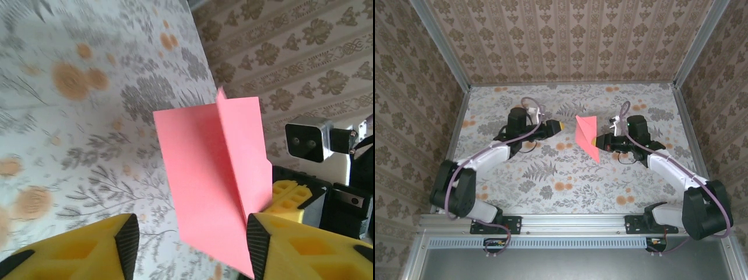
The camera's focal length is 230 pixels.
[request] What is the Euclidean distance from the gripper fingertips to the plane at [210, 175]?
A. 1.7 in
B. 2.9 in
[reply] B.
